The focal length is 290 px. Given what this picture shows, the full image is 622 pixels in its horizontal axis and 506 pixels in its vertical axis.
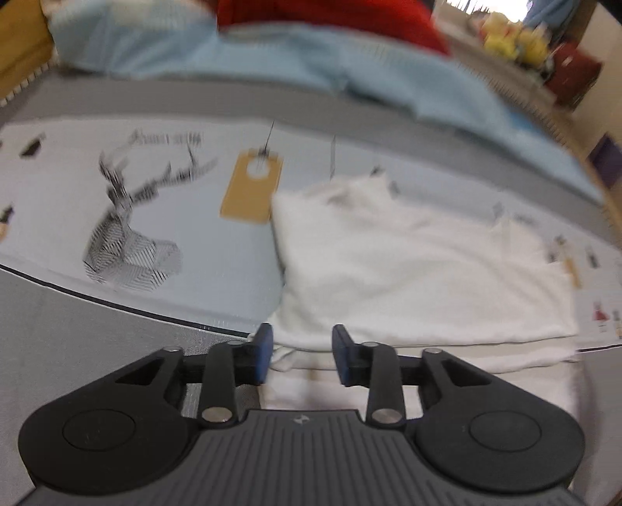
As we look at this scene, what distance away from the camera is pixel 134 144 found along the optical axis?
0.358m

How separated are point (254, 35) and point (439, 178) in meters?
0.499

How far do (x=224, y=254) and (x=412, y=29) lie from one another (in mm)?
612

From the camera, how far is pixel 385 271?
1.048 feet

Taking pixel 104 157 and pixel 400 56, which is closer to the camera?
pixel 104 157

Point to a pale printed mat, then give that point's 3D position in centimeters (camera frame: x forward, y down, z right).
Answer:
(187,241), at (29.6, -2.1, -12.6)

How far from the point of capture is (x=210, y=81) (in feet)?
1.571

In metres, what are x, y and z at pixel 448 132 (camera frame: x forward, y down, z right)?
(0.525, -0.276, 0.314)

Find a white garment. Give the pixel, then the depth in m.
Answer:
(420, 273), 0.326 m

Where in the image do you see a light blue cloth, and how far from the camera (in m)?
(311, 66), 0.506 m

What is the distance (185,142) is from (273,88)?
0.232m

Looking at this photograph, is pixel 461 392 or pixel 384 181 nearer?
pixel 461 392

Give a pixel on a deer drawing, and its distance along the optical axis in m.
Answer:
(128, 234), 0.287 m

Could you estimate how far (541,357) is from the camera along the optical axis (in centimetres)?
28.2

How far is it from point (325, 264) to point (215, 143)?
0.244m

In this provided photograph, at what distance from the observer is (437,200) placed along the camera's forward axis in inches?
15.74

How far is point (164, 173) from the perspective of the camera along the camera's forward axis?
33.8cm

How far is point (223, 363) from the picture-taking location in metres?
0.085

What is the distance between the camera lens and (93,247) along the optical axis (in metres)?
0.270

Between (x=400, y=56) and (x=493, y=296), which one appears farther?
(x=400, y=56)

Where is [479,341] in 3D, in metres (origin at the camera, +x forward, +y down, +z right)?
(0.286, 0.094, 0.207)
